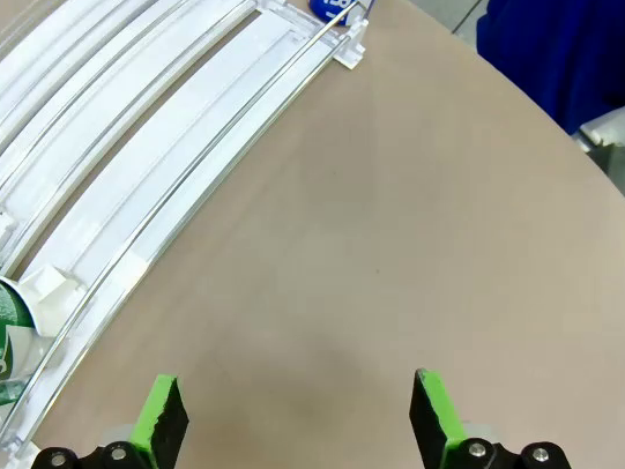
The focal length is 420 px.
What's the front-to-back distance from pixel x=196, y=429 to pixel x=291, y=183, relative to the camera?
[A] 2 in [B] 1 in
A
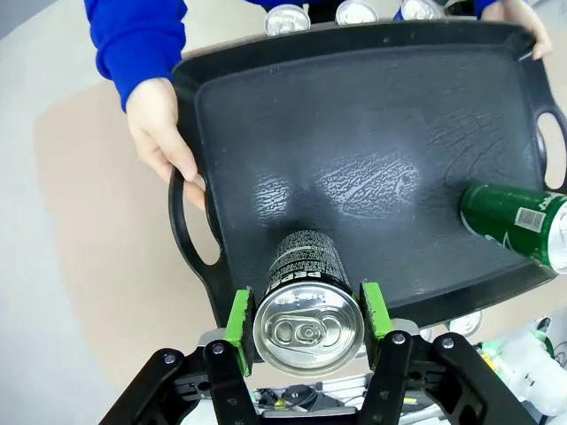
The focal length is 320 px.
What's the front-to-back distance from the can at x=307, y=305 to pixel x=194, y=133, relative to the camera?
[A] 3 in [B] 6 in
B
